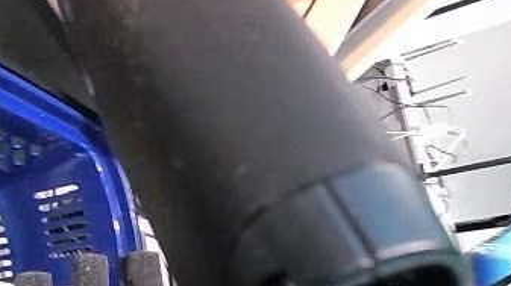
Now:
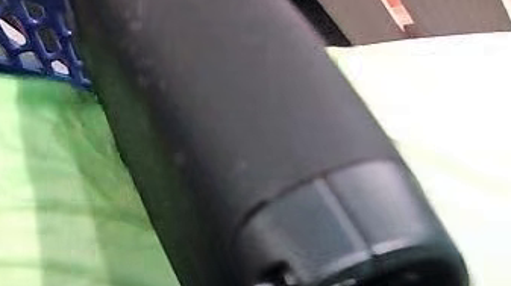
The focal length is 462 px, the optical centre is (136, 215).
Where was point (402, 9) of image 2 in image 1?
hidden
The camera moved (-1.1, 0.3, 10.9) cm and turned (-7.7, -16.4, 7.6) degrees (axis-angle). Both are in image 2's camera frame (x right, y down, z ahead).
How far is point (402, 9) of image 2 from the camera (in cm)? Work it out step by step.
In image 1: hidden, so can't triangulate
Depth ≈ 34.3 cm
